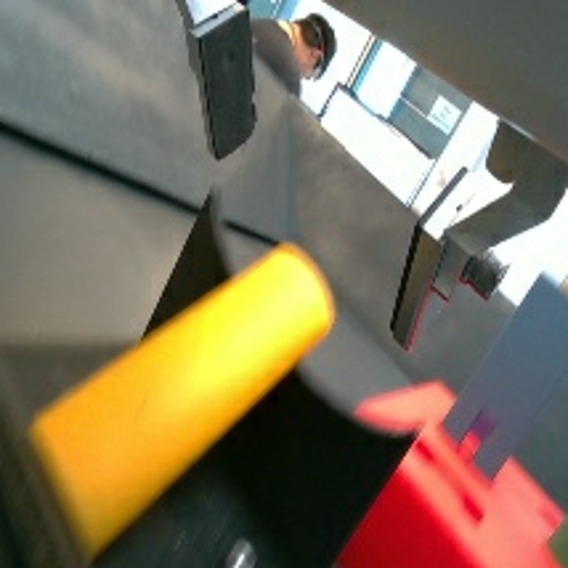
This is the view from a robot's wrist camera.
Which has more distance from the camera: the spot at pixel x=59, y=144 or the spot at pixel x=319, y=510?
the spot at pixel x=59, y=144
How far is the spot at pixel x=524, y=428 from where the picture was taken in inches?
9.8 in
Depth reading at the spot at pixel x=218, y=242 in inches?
7.4 in
